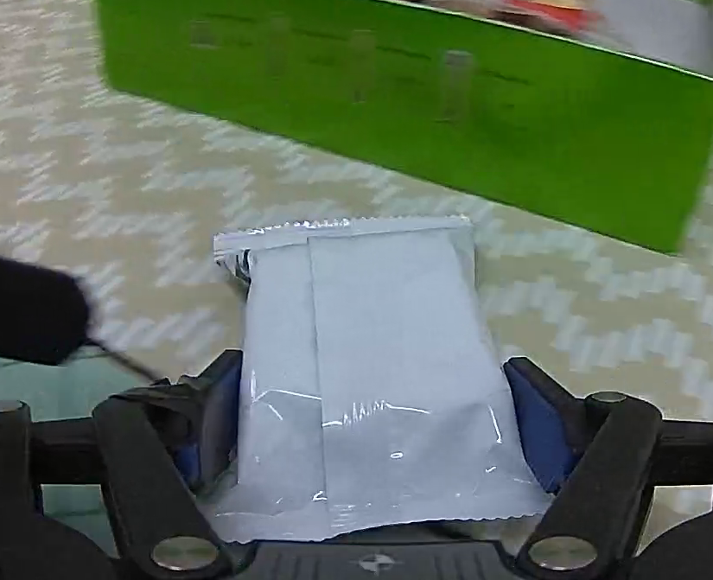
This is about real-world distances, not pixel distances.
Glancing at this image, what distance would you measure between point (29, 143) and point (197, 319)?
14.3cm

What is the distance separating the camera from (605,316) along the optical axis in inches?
7.61

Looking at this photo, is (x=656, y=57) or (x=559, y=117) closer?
(x=559, y=117)

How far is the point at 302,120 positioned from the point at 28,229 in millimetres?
117

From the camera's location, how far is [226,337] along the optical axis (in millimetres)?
185

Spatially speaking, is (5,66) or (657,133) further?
(5,66)

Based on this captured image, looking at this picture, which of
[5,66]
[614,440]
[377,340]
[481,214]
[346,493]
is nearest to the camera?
[614,440]

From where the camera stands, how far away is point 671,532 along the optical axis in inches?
2.33

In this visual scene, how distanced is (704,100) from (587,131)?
4.2 centimetres

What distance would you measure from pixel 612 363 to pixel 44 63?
33.3 centimetres

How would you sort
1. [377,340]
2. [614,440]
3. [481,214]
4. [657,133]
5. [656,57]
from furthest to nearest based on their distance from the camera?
[656,57] > [481,214] > [657,133] > [377,340] > [614,440]

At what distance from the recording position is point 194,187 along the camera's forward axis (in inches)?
9.42

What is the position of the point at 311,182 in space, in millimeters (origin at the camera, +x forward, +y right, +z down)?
(243, -17, -40)

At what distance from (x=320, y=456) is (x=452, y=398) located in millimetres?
28

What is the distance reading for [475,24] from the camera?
0.640 ft

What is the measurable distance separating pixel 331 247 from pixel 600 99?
0.336 ft

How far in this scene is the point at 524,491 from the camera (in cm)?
11.8

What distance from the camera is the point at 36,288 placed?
11.0 centimetres

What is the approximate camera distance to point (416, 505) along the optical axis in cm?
11.7

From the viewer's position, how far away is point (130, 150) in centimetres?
25.7

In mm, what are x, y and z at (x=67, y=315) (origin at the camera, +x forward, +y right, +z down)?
(116, -56, 6)

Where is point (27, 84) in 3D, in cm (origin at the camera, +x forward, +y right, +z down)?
(30.8, -18.2, -10.7)

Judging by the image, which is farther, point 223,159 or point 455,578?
point 223,159
